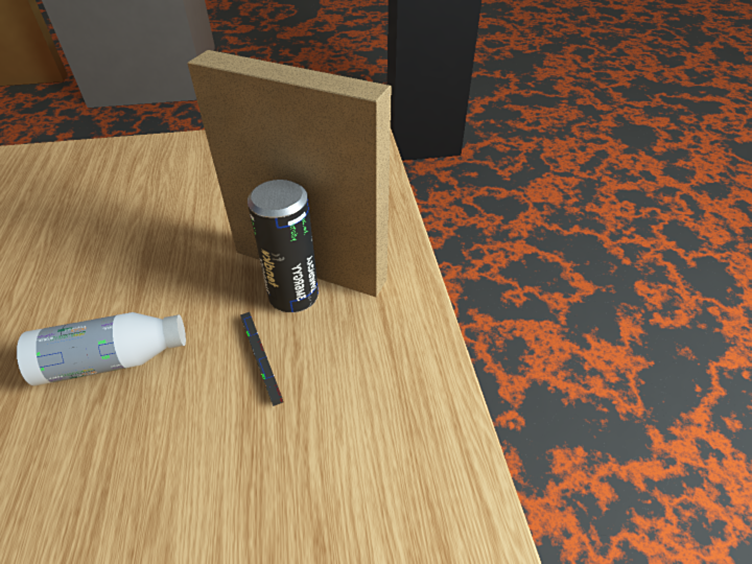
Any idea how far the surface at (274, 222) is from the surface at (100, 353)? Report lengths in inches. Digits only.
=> 7.6
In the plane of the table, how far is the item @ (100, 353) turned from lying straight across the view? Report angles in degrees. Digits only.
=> 14
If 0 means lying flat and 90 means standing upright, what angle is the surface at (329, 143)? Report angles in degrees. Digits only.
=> 90
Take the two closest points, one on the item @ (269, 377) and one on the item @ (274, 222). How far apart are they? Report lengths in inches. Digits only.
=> 0.9
